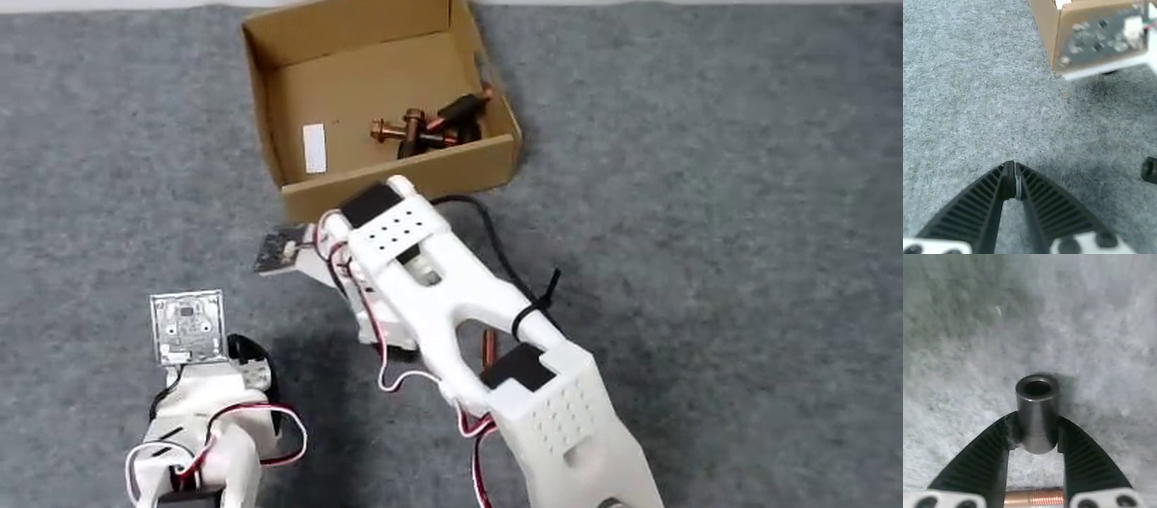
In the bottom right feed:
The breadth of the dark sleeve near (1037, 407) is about 18 mm.
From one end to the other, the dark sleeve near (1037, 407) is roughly 39 mm.
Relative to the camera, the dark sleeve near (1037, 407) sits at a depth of 96 mm.
